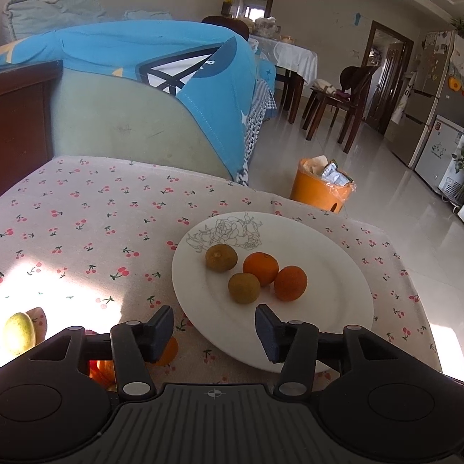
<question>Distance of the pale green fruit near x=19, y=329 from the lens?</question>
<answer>I'd say 15.0 centimetres.</answer>
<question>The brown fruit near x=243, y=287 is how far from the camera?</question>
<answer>It's 22.2 centimetres away.</answer>
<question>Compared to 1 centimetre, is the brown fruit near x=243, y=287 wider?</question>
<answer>yes</answer>
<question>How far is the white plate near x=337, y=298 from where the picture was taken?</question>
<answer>That's 25.1 centimetres.</answer>
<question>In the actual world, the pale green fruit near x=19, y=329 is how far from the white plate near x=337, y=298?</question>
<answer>About 28.6 centimetres.</answer>
